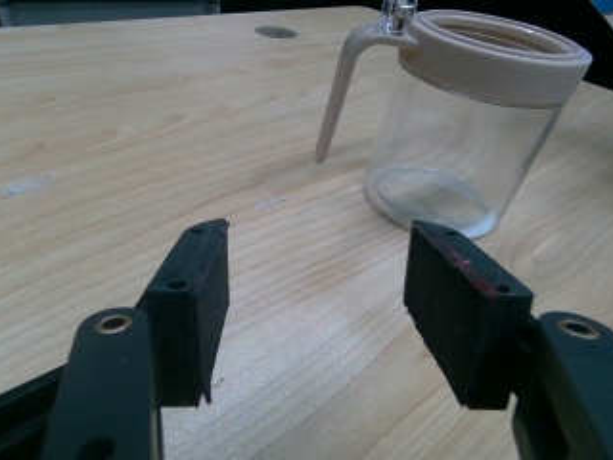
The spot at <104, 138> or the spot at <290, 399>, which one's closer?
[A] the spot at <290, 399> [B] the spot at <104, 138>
A
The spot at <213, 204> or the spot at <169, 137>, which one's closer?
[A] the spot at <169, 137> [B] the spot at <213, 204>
B
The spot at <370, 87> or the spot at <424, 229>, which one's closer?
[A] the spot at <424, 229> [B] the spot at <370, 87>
A
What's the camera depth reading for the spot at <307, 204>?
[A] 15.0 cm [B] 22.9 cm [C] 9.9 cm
B
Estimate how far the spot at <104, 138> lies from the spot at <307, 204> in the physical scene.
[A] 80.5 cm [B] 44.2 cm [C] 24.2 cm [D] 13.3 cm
D
